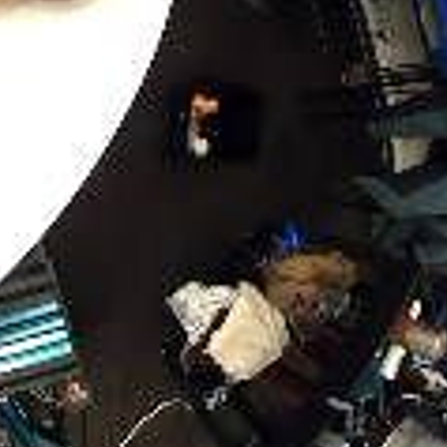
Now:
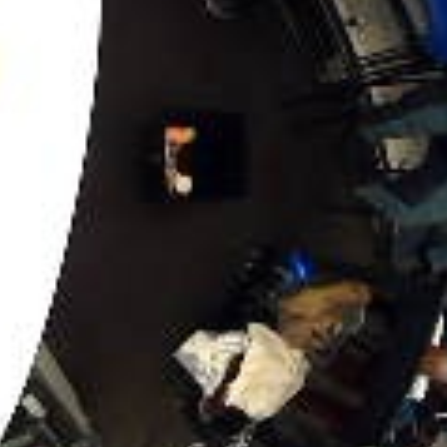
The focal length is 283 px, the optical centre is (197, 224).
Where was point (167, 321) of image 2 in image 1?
[166, 268]
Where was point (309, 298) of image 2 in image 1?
[299, 263]
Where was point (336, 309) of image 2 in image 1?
[322, 277]
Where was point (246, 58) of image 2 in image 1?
[274, 48]
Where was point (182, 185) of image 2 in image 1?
[199, 147]
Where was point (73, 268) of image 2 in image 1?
[91, 202]
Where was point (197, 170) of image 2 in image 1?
[214, 138]
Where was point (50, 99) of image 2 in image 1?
[141, 16]
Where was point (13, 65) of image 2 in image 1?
out of view
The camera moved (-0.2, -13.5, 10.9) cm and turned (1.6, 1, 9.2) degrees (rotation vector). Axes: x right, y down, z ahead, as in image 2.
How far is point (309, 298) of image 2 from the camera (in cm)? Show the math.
In image 1: (299, 263)
Lens distortion: too large to triangulate
Estimated depth: about 87.6 cm
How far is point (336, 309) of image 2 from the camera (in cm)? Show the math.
In image 1: (322, 277)
Lens distortion: too large to triangulate
Estimated depth: about 90.8 cm
